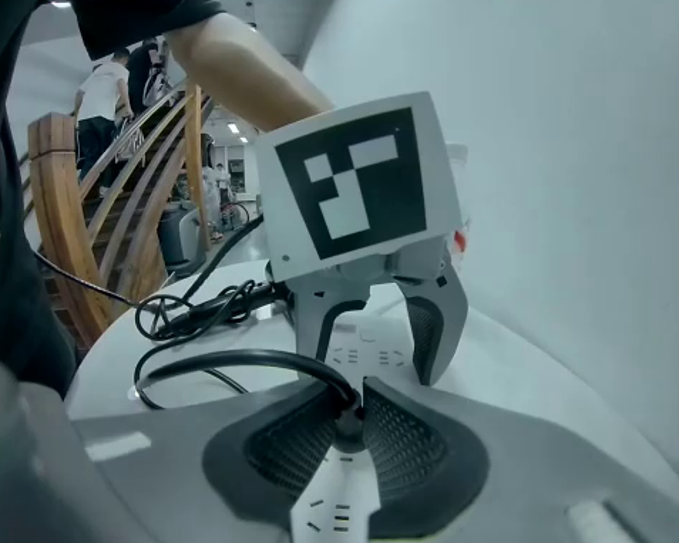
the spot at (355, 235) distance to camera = 91 millimetres
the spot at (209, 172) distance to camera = 2591 millimetres
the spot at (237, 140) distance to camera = 3685 millimetres
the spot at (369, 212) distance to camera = 86 millimetres
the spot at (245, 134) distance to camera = 3659 millimetres
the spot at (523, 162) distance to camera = 215 millimetres
